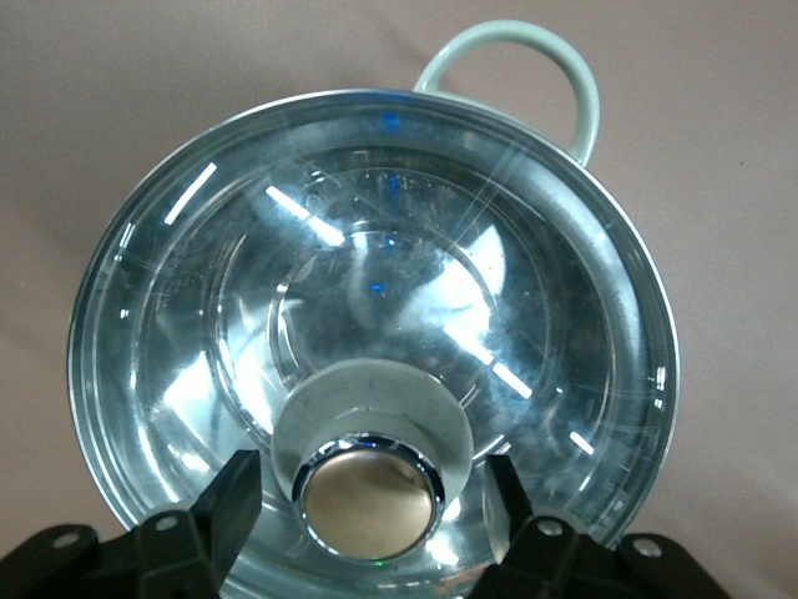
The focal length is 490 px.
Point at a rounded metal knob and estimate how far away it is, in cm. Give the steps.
Pixel: (370, 503)
Edges: (313, 532), (423, 476)
Size in pixels = √((423 - 313)² + (532 - 476)²) = 123 px
Physical size ≈ 3.5 cm
Distance from the camera = focal length × physical size / size in pixels = 490 × 3.5 / 123 = 13.9 cm
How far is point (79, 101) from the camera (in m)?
0.29
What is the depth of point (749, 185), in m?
0.30
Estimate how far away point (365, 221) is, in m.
0.23
